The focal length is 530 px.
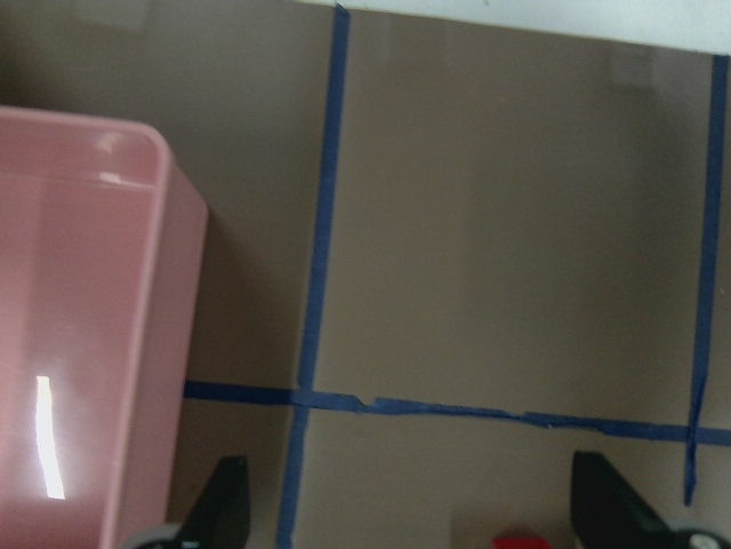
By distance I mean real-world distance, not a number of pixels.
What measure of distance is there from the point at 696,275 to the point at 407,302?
178 millimetres

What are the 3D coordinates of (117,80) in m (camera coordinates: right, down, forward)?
(-0.148, -0.114, 0.312)

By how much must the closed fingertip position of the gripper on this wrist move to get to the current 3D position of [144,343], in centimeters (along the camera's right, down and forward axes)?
(-10.1, -3.0, 5.2)

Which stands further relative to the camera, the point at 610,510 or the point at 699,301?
the point at 699,301

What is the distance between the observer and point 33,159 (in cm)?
27.0

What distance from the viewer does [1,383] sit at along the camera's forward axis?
300 mm

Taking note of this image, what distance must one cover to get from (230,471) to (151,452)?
13.7 cm

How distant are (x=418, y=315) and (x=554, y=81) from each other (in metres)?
0.165

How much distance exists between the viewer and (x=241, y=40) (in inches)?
12.45

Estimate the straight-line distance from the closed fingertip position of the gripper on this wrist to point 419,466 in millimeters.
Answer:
162

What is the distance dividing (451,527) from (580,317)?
0.479ft

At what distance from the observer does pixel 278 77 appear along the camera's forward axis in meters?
0.316

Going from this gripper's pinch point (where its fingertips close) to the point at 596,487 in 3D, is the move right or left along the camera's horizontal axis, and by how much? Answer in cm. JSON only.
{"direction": "right", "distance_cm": 4.4}

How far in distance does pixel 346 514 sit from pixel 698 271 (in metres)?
0.257

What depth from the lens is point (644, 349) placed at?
0.320m

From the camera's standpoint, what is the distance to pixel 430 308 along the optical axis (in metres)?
0.315

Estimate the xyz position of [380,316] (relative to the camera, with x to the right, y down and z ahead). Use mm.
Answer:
(8, 25, 314)

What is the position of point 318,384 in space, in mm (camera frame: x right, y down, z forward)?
(-29, 64, 310)

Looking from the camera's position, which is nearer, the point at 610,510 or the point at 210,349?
the point at 610,510

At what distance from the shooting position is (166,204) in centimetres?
21.6

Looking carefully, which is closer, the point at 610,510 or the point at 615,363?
the point at 610,510

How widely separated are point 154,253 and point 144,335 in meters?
0.033

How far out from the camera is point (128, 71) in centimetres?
31.2

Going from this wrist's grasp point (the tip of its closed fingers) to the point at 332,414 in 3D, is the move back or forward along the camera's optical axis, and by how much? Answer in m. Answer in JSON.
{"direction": "forward", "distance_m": 0.150}

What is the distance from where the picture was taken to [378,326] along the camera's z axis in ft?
1.028
